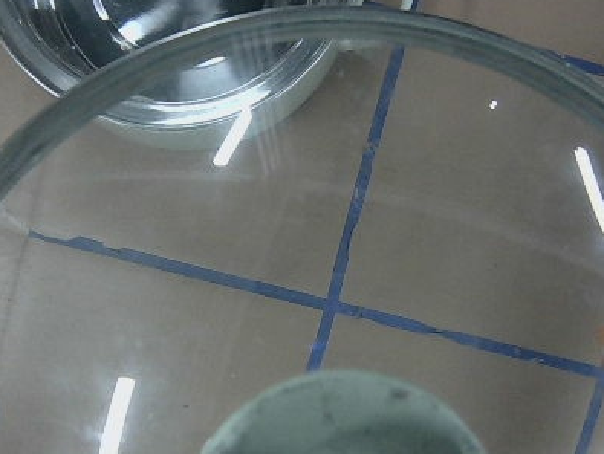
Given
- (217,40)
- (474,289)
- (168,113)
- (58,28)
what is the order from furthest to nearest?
(474,289) → (58,28) → (168,113) → (217,40)

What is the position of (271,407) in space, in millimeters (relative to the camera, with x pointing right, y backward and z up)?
(-7, -154, -39)

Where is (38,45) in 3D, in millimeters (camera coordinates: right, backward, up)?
(-162, -440, 112)

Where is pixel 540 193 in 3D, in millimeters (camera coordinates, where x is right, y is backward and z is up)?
(171, -512, 24)

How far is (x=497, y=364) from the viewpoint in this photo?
1.847 ft

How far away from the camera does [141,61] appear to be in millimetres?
196

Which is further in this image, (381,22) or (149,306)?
(149,306)

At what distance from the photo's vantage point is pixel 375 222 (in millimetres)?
544

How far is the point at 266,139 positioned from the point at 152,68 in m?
0.33

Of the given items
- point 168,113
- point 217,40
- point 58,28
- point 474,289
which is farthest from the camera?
point 474,289

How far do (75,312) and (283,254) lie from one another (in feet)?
0.52

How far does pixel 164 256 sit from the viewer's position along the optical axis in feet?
1.75

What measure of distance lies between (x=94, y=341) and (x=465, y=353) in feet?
0.94

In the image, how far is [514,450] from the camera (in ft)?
1.84

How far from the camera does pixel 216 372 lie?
522 mm

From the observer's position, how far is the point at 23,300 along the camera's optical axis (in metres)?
0.52

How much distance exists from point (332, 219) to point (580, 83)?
1.148 ft

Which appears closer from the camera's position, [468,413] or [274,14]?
[274,14]

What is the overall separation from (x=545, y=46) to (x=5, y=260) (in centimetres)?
45.1

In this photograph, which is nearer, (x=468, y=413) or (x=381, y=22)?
(x=381, y=22)

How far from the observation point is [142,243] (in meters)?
0.53

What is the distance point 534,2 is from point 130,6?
31.7cm

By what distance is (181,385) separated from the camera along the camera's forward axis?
20.26 inches
